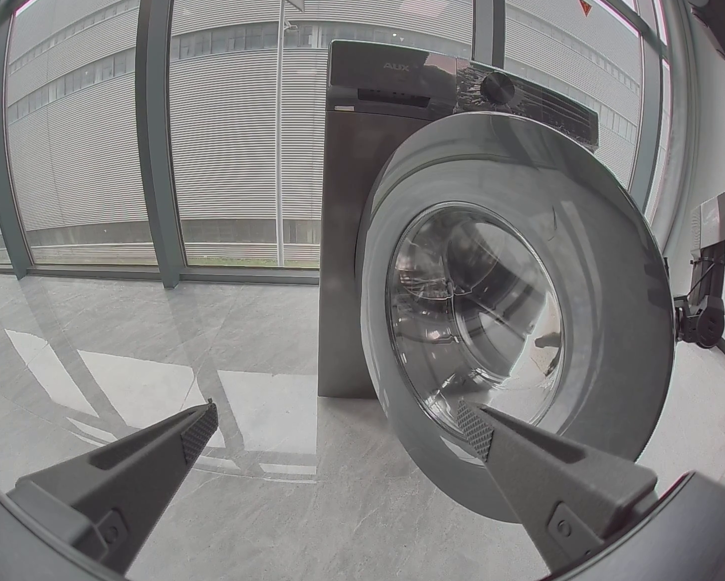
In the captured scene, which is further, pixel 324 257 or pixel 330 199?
pixel 324 257

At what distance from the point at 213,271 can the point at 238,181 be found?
0.484m

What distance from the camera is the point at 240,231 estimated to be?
3.864 feet

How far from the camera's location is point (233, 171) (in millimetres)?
1023

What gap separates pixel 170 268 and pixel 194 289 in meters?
0.167

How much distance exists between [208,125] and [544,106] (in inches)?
47.91

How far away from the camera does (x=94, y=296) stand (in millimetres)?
930

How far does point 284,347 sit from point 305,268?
53.8 cm

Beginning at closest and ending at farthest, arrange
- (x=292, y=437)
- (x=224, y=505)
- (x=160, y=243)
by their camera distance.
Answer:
1. (x=224, y=505)
2. (x=292, y=437)
3. (x=160, y=243)

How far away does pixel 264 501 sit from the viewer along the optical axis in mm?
451

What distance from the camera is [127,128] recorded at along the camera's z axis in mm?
785

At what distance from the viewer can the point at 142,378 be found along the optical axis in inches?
25.21

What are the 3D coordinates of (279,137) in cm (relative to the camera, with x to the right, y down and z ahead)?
(-34.9, -66.4, 97.8)

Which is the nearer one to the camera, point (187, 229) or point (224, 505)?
point (224, 505)

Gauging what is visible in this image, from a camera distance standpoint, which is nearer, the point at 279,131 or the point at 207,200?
the point at 279,131

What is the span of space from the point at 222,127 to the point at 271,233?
0.553m

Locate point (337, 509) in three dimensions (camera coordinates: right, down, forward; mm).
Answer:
(-41, 475, 465)

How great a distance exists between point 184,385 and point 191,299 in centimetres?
53.3

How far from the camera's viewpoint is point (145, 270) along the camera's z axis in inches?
44.80

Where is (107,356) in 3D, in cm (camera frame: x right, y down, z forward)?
(-91.4, 26.1, 66.7)

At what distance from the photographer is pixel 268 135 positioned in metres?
0.966

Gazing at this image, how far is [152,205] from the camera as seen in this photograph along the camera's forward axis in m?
0.902

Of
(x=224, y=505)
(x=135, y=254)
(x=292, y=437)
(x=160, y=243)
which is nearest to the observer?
(x=224, y=505)
